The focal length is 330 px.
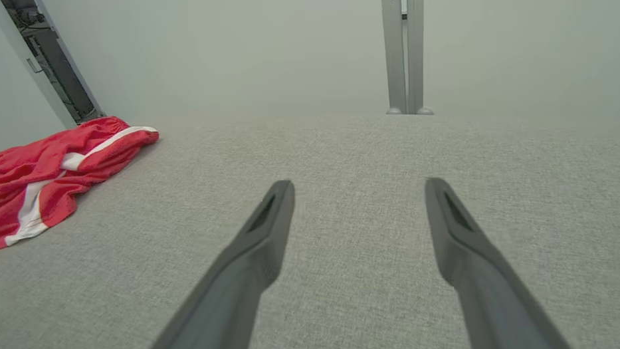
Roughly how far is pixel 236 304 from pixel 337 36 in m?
0.698

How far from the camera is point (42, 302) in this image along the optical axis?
275 mm

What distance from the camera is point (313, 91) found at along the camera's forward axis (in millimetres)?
788

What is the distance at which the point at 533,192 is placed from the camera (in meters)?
0.246

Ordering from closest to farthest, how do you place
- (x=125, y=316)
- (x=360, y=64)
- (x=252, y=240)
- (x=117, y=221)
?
(x=252, y=240) < (x=125, y=316) < (x=117, y=221) < (x=360, y=64)

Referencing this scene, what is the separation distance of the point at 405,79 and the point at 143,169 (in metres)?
0.525

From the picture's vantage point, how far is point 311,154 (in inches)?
14.19

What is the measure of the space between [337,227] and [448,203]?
6.84 inches

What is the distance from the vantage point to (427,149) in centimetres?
32.7

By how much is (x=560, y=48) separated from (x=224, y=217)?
62.8 cm

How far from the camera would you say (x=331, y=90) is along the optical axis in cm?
76.6

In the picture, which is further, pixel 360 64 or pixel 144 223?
pixel 360 64

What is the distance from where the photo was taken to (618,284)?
174mm

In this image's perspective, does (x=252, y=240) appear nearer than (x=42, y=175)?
Yes

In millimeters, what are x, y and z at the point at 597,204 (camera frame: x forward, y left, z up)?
(223, -218, -23)

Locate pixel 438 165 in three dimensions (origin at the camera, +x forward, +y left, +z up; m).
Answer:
(0.298, -0.121, 0.008)

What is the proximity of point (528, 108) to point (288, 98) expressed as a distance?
54.3cm

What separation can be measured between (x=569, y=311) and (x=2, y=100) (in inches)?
41.80

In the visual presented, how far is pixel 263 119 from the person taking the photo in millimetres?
485

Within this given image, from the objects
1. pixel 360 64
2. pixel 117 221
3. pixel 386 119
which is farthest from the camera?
pixel 360 64

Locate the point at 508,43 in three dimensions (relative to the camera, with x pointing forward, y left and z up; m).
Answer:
(0.558, -0.368, 0.244)

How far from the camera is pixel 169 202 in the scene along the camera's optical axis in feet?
1.120
